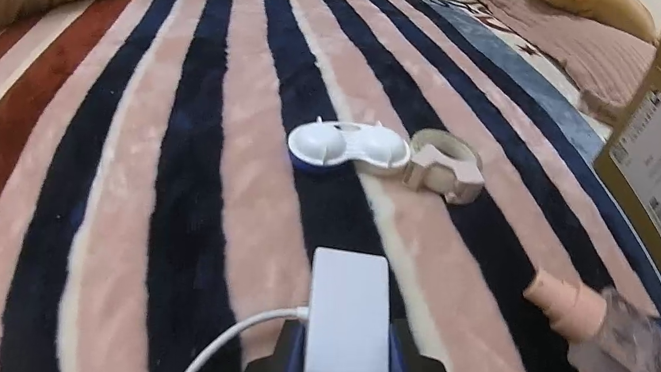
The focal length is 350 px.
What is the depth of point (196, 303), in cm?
11.9
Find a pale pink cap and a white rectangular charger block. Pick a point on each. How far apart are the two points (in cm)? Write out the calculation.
Pale pink cap: at (575, 310), depth: about 12.3 cm
White rectangular charger block: at (348, 302), depth: about 11.9 cm
Gap in the image plane: about 9.6 cm
Depth gap = 12.3 - 11.9 = 0.4 cm
Straight-line distance = sqrt(gap in the image plane^2 + depth gap^2) = sqrt(9.6^2 + 0.4^2) = 9.6 cm
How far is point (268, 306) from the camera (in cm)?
12.6
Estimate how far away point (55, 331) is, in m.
0.097
